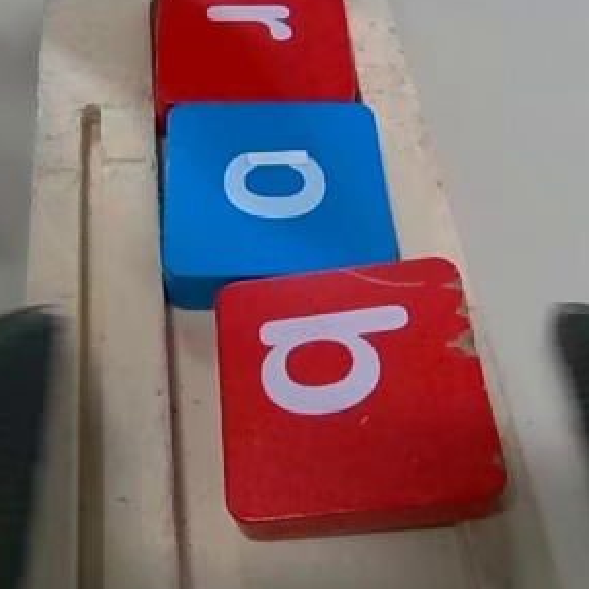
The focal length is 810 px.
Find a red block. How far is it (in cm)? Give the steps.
Pixel: (356, 407)
Endpoints: (222, 419), (482, 384)
Apparent span = √((482 − 222)² + (419 − 384)²) = 262 px
True span ≈ 3.0 cm
Distance from the camera = focal length × true span / apparent span = 810 × 3.0 / 262 = 9.3 cm
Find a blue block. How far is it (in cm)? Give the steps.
Pixel: (273, 185)
Endpoints: (165, 211), (382, 175)
Apparent span = √((382 − 165)² + (211 − 175)²) = 220 px
True span ≈ 3.1 cm
Distance from the camera = focal length × true span / apparent span = 810 × 3.1 / 220 = 11.4 cm
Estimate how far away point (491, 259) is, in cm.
11.7
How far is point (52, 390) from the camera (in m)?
0.099
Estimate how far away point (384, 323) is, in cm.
9.6
